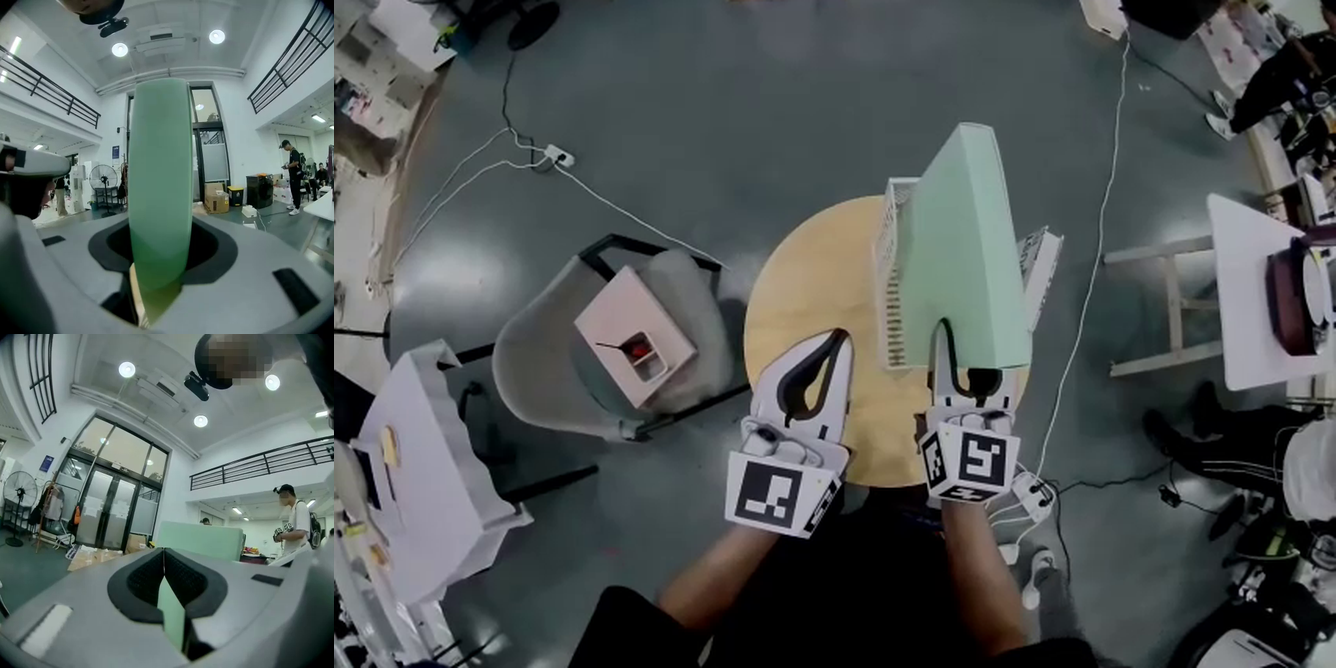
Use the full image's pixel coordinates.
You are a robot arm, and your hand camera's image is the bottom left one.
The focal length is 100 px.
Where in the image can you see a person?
[292, 522]

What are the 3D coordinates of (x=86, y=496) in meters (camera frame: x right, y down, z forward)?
(-2.170, -0.112, 2.185)

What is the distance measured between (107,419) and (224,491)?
186.39 inches

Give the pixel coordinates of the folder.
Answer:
(202,539)

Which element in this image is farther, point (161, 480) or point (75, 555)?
point (161, 480)

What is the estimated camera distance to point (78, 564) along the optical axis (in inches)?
47.92

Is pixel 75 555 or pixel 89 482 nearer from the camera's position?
pixel 75 555

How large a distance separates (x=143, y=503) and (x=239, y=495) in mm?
2970

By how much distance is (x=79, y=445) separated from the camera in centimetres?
208.9

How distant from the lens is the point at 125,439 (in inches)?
118.49

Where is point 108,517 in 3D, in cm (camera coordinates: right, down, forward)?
(-164.6, 47.7, 250.0)

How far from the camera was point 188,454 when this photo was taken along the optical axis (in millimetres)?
4286

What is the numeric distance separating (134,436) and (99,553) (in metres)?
4.036

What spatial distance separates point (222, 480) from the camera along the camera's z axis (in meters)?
3.120

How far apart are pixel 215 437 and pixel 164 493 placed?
3.359 meters

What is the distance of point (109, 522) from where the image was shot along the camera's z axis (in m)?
2.506

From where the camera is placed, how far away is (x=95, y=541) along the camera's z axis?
2209 mm

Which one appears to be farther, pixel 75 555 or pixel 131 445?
pixel 131 445

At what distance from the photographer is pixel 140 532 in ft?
10.133
